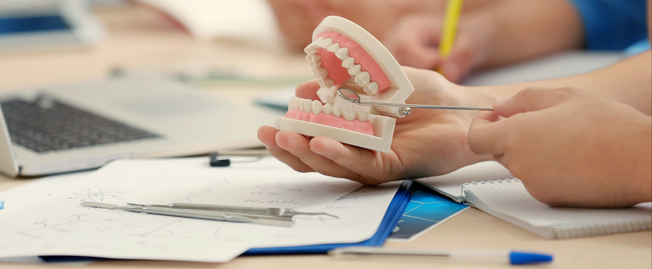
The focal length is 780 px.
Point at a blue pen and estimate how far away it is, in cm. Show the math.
Pixel: (443, 254)
Endpoints: (328, 252), (551, 258)
Size in pixels = √((551 − 328)² + (258 − 252)²) = 223 px
Real size ≈ 12.9 cm
Distance from the camera = focal length × real size ÷ size in pixels = 780 × 12.9 ÷ 223 = 45.1 cm
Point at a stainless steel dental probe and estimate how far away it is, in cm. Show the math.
Pixel: (402, 106)
Endpoints: (337, 93), (492, 110)
Size in pixels = √((492 − 337)² + (110 − 93)²) = 156 px
Real size ≈ 11.3 cm
Distance from the camera = focal length × real size ÷ size in pixels = 780 × 11.3 ÷ 156 = 56.5 cm
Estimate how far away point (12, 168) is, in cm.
63.7
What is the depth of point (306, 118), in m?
0.537
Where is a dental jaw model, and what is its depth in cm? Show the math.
Pixel: (355, 74)
Endpoints: (347, 20), (350, 143)
Size in pixels = √((350 − 347)² + (143 − 20)²) = 123 px
Real size ≈ 8.6 cm
Distance from the camera = focal length × real size ÷ size in pixels = 780 × 8.6 ÷ 123 = 54.5 cm
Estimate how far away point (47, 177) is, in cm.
64.7
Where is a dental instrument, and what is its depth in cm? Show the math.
Pixel: (199, 215)
Endpoints: (82, 203), (293, 222)
Size in pixels = √((293 − 82)² + (222 − 203)²) = 212 px
Real size ≈ 13.9 cm
Distance from the camera = focal length × real size ÷ size in pixels = 780 × 13.9 ÷ 212 = 51.1 cm
